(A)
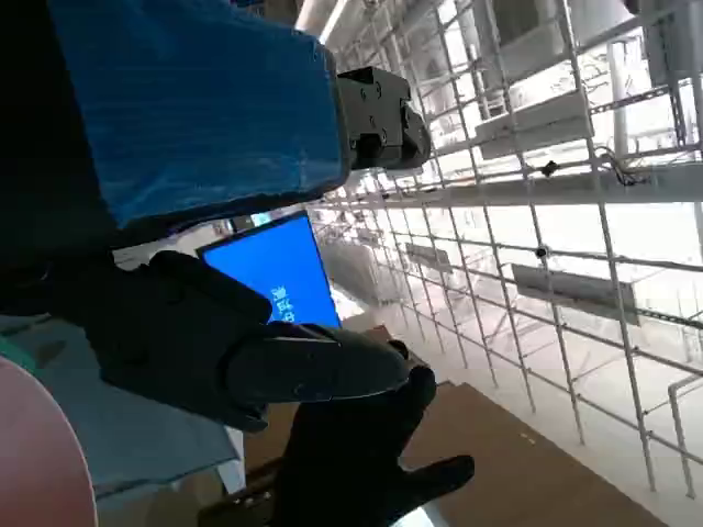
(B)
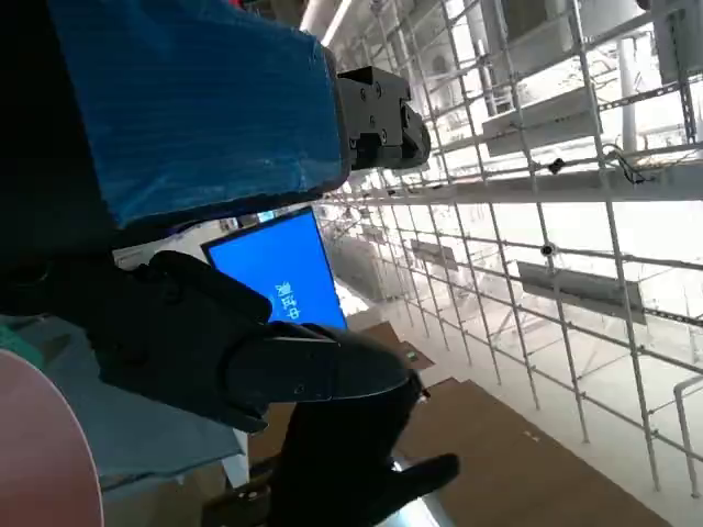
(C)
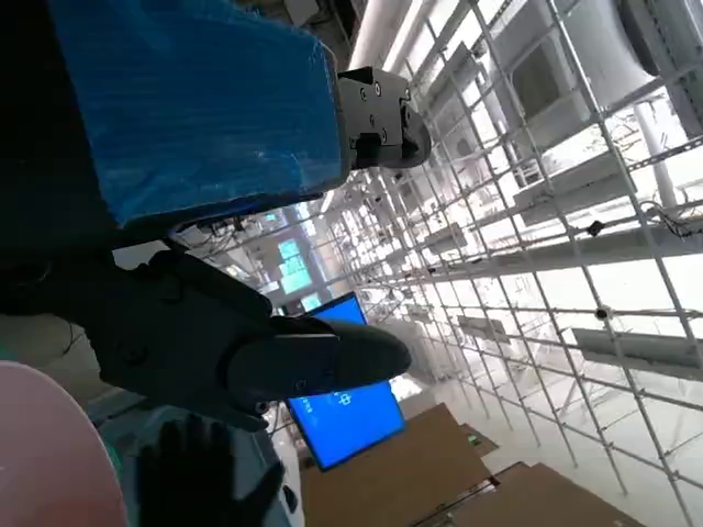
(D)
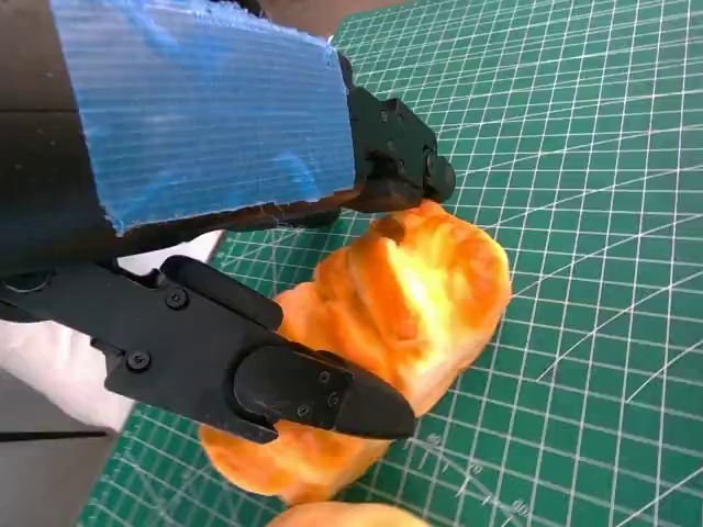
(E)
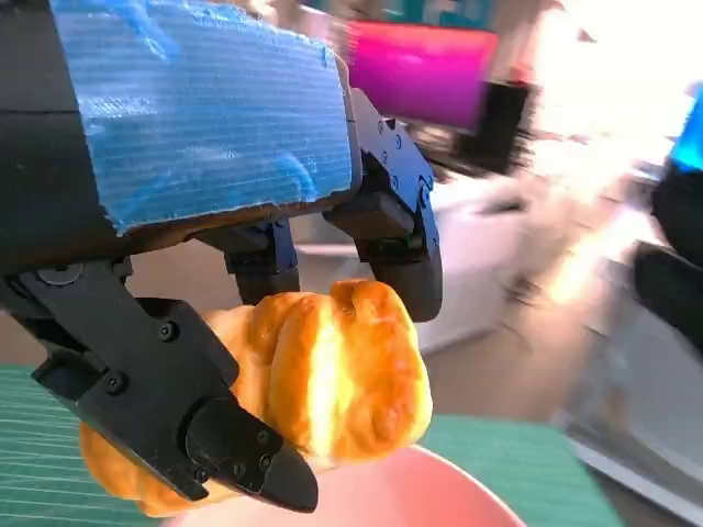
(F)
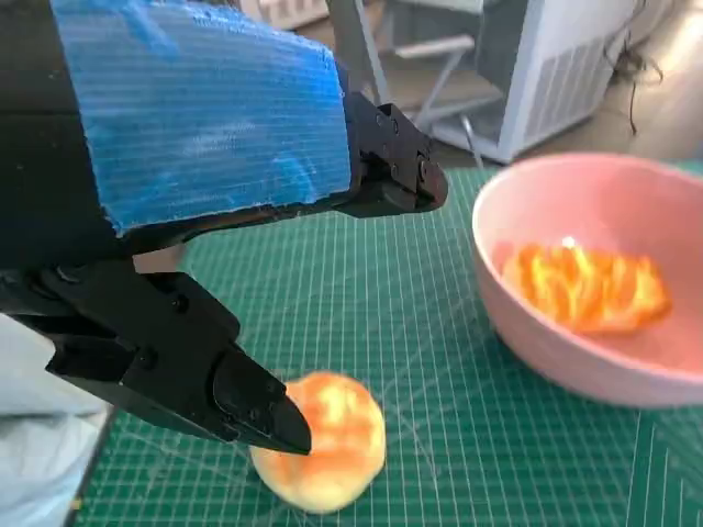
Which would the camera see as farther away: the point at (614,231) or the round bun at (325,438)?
point at (614,231)
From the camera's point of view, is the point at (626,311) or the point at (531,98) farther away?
point at (531,98)
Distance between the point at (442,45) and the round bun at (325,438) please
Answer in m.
1.16
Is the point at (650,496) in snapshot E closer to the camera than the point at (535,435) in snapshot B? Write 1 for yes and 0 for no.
1
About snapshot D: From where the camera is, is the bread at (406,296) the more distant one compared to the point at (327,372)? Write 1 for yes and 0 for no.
1
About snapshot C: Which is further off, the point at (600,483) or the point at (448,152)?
point at (448,152)
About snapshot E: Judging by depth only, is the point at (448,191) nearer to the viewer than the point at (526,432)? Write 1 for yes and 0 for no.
0
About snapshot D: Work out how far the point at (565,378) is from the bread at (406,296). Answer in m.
0.06
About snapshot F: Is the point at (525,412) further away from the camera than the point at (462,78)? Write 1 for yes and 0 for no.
0
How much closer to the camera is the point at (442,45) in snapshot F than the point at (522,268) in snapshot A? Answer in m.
2.62
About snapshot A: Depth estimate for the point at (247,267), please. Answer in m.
1.40
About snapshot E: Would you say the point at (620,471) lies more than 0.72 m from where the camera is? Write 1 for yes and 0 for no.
1
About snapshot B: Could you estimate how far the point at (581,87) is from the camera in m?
2.63
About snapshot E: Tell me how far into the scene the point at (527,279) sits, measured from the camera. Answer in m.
2.88
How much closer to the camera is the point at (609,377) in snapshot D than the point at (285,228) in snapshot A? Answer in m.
1.29
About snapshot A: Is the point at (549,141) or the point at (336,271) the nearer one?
point at (549,141)
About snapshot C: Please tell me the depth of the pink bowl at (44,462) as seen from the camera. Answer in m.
0.33
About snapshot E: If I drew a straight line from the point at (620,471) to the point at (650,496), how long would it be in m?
0.09
